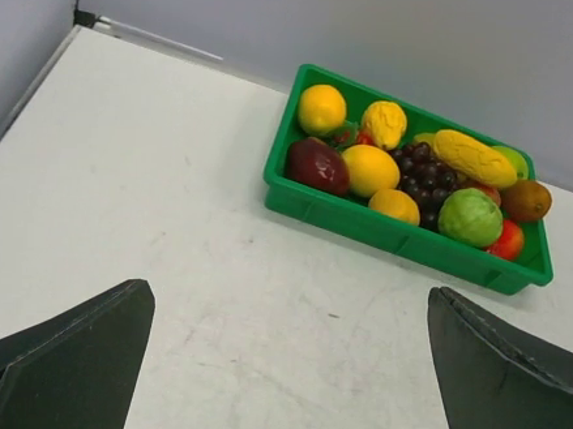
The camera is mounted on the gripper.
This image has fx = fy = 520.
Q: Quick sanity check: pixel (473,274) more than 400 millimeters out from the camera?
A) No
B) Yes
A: B
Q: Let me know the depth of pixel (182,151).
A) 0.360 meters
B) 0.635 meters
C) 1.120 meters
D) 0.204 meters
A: B
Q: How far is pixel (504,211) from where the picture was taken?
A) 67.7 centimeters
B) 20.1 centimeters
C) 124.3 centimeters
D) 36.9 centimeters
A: A
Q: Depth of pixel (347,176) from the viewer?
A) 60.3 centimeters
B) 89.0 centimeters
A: A
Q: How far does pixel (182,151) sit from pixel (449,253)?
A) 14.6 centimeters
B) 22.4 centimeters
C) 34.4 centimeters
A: C
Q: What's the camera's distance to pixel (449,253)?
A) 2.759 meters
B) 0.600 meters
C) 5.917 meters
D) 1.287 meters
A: B
